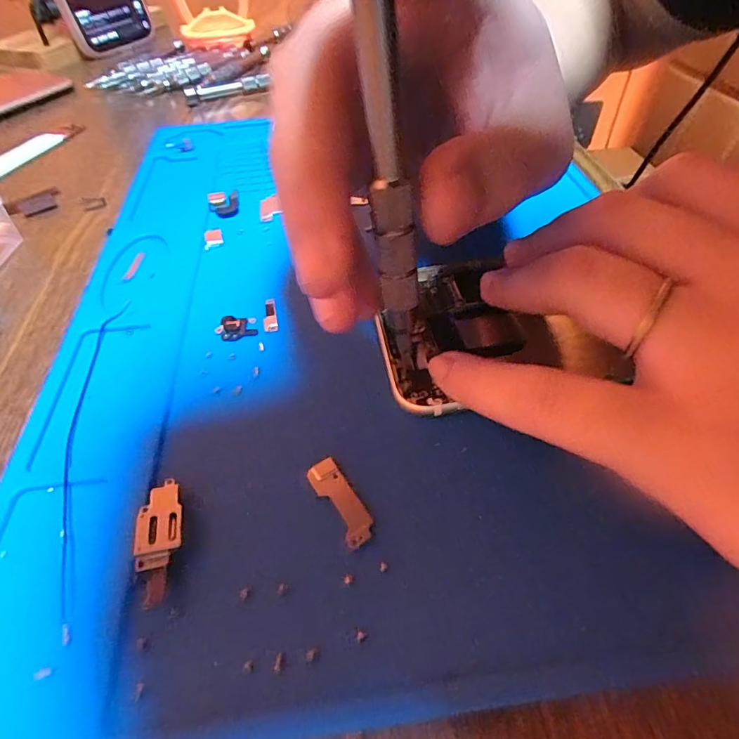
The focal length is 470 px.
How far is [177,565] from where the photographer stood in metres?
0.11

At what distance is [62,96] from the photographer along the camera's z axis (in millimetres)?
360

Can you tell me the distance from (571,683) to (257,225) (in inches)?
7.96

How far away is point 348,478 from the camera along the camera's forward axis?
0.13m

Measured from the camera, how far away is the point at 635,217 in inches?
4.84

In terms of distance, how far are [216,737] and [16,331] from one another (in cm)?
16.0

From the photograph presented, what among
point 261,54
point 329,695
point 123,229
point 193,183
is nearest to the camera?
point 329,695

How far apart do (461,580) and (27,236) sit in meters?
0.25

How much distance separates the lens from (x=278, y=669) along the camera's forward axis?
99 mm

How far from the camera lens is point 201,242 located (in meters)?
0.21

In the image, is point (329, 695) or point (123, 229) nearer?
point (329, 695)

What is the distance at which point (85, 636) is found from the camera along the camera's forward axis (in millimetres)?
104

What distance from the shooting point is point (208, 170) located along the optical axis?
26.4cm

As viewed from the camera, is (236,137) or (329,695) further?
(236,137)

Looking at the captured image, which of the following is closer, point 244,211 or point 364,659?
point 364,659

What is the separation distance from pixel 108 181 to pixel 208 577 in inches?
9.51

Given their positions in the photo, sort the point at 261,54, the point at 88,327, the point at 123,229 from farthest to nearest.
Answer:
the point at 261,54 > the point at 123,229 > the point at 88,327

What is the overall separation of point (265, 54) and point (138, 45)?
0.501 ft

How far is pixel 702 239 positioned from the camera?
0.11m

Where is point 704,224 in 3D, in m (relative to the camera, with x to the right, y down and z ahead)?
(0.083, -0.036, 0.116)

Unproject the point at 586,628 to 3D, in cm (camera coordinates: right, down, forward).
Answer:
(4.6, 5.5, 10.1)

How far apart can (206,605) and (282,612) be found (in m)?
0.02

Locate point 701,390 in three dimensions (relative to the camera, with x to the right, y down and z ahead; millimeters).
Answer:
(68, 4, 96)
